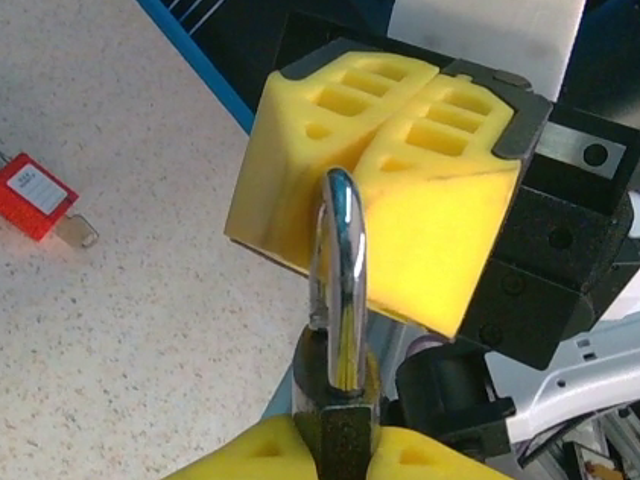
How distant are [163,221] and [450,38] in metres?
0.36

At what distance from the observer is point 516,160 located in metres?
0.10

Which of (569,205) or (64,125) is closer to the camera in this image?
(569,205)

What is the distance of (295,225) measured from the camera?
0.295 ft

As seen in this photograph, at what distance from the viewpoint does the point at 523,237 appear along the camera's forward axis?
0.507 ft

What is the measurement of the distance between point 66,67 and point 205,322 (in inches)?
9.64

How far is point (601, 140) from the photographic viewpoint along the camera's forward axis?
0.15m

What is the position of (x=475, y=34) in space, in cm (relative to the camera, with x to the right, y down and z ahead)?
(4.2, -5.6, 16.0)

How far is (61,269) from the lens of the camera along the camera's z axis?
0.38 m

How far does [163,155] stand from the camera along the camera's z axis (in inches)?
20.87

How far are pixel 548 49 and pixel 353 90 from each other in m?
0.07

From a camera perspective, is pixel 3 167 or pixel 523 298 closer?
pixel 523 298

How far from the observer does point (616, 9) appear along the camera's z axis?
0.21 m

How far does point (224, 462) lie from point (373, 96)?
0.08 m

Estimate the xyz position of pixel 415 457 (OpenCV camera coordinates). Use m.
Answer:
(0.013, 0.029, 0.078)

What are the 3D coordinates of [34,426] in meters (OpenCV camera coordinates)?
(-0.151, 0.098, 0.314)

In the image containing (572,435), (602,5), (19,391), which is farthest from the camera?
(572,435)

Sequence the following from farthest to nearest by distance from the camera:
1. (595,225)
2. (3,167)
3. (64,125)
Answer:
1. (64,125)
2. (3,167)
3. (595,225)

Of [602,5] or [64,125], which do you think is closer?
[602,5]

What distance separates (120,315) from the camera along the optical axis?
39.8cm

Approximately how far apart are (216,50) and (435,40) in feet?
1.94

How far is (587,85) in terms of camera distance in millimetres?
204

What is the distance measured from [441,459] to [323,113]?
0.193ft
